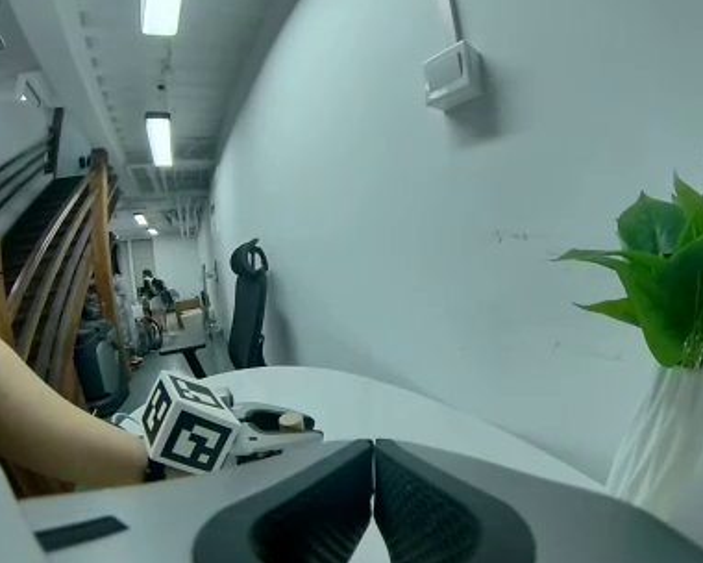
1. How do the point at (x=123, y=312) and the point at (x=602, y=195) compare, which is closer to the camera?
the point at (x=602, y=195)
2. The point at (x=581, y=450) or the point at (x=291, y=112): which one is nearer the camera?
the point at (x=581, y=450)
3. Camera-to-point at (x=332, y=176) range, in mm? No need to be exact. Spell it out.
seven hundred eighty-seven millimetres
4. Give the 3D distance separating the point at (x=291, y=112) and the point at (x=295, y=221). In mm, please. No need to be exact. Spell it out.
four hundred thirty-two millimetres
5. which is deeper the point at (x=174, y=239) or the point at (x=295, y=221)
the point at (x=174, y=239)
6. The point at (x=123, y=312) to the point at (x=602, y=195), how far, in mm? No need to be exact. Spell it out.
three thousand eight hundred ninety-five millimetres
